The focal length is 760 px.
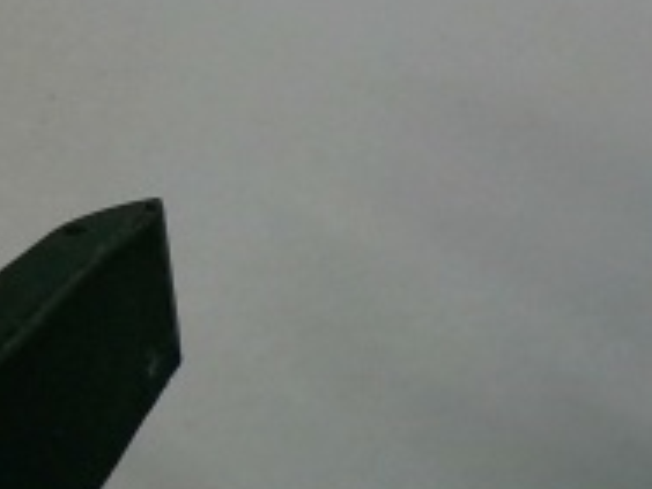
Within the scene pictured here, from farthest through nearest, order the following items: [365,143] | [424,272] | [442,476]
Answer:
[365,143], [424,272], [442,476]

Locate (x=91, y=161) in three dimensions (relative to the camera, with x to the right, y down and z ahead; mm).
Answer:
(-53, -20, 183)

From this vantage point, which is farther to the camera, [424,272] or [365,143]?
[365,143]

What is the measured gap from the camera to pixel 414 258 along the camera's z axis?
6.15 inches

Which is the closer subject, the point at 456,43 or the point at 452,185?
the point at 452,185

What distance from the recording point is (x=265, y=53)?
19.8cm

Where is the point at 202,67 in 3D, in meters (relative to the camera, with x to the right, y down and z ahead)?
(-0.031, -0.045, 0.197)

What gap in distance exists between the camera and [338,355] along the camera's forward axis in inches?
5.77

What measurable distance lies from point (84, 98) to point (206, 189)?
0.149ft

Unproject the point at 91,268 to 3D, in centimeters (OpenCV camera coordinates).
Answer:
(-2.3, 0.2, 8.0)

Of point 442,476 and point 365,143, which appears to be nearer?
point 442,476

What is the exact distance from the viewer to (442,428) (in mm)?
136

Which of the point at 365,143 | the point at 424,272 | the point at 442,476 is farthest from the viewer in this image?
the point at 365,143

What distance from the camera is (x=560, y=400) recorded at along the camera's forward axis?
0.443 feet

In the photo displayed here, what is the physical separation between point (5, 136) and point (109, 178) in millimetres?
31

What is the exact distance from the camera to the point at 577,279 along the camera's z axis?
148 millimetres

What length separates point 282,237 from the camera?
0.164m

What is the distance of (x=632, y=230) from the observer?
153 mm

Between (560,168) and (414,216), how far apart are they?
0.035 metres

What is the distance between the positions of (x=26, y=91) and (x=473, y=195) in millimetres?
115

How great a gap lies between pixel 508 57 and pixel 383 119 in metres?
0.038

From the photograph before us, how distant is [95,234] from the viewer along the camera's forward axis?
0.282 ft

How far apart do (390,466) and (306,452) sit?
0.015m
